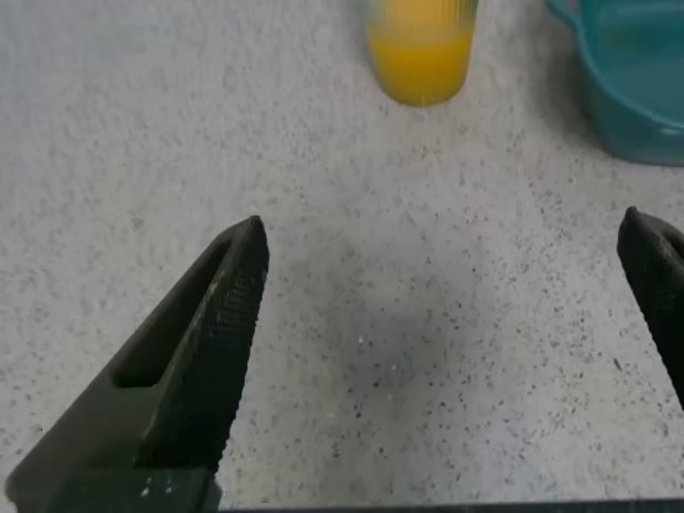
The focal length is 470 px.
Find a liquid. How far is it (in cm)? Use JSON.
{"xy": [419, 30], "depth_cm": 29.4}
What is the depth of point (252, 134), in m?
0.366
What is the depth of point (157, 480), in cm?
6.2
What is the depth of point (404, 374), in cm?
28.5
